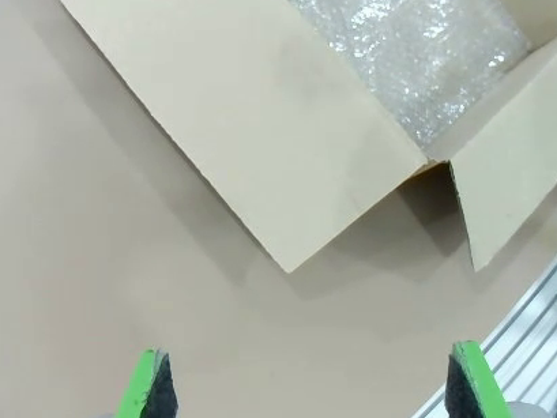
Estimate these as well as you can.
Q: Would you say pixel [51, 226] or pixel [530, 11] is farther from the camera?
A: pixel [530, 11]
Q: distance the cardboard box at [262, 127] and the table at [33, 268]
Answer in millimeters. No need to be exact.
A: 212
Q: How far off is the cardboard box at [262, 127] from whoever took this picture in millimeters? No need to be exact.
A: 343
